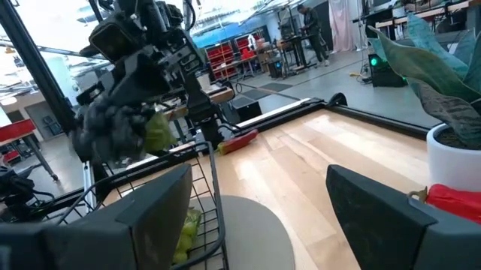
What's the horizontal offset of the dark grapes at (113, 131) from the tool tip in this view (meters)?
Maybe 0.139 meters to the left.
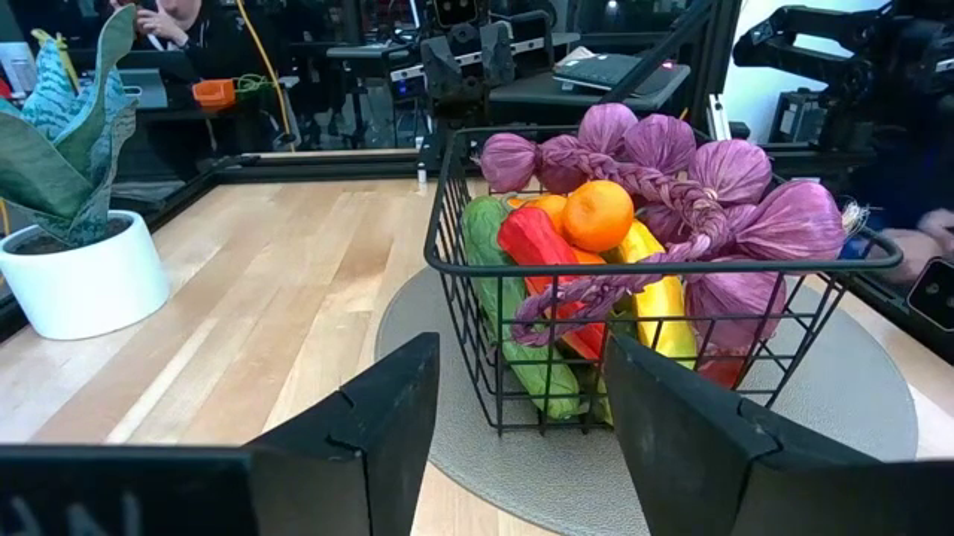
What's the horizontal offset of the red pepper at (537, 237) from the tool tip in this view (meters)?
Maybe 0.022 meters to the right.
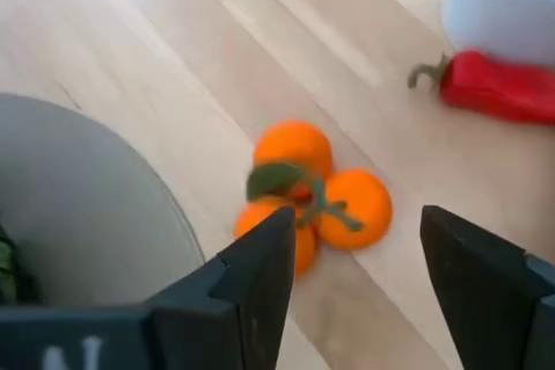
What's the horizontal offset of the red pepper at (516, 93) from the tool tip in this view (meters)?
Maybe 0.099 meters to the right.
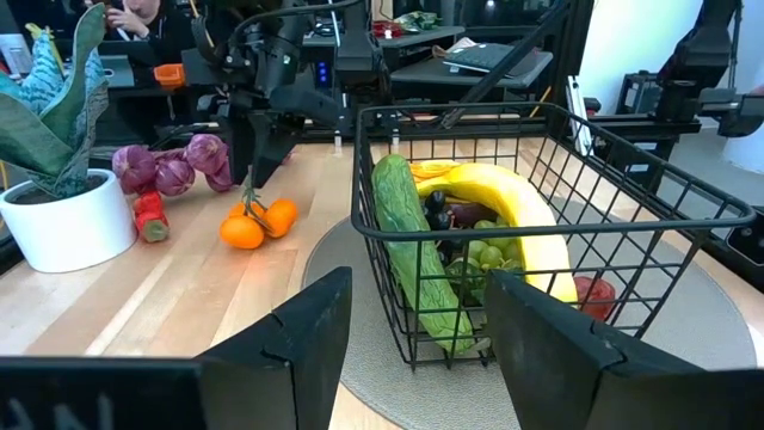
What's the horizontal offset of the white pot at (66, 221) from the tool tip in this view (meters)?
Maybe 0.314 meters to the left.
